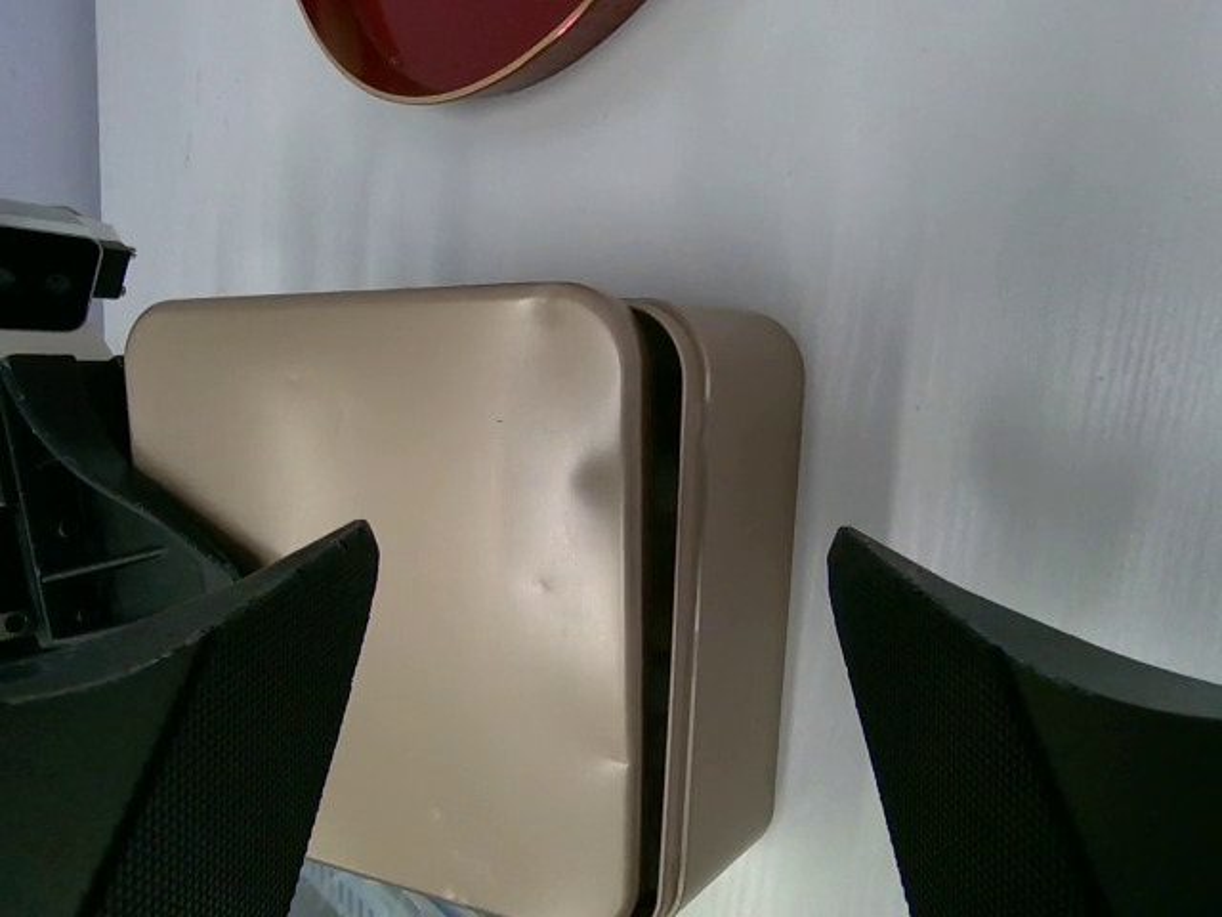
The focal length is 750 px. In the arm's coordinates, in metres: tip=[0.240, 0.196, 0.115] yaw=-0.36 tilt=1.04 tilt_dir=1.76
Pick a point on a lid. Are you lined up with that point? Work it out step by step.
Lid: pixel (455, 419)
Spot straight below the gripper: (829, 507)
Gap right in the picture ≈ -0.063 m
Gap up in the picture ≈ 0.025 m
Picture right, in the arm's axes = (cos(yaw), sin(yaw)) = (cos(-0.36), sin(-0.36)) = (0.936, -0.352)
Picture up, in the arm's axes = (-sin(yaw), cos(yaw)) = (0.352, 0.936)
Move = gap right × picture right + gap up × picture up = -0.063 × (0.936, -0.352) + 0.025 × (0.352, 0.936) = (-0.050, 0.046) m
New position = tip + move = (0.240, 0.196) + (-0.050, 0.046) = (0.190, 0.242) m
Length of the move = √((-0.050)² + 0.046²) = 0.068 m
Lined up (within 0.02 m)? 0.068 ≥ 0.02, so no
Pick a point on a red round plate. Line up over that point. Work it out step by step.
Red round plate: pixel (409, 48)
Spot straight below the gripper: (829, 507)
Gap right in the picture ≈ -0.200 m
Gap up in the picture ≈ 0.194 m
Picture right, in the arm's axes = (cos(yaw), sin(yaw)) = (cos(-0.36), sin(-0.36)) = (0.936, -0.352)
Picture up, in the arm's axes = (-sin(yaw), cos(yaw)) = (0.352, 0.936)
Move = gap right × picture right + gap up × picture up = -0.200 × (0.936, -0.352) + 0.194 × (0.352, 0.936) = (-0.119, 0.252) m
New position = tip + move = (0.240, 0.196) + (-0.119, 0.252) = (0.121, 0.448) m
Length of the move = √((-0.119)² + 0.252²) = 0.279 m
Lined up already (within 0.02 m)? 0.279 ≥ 0.02, so no
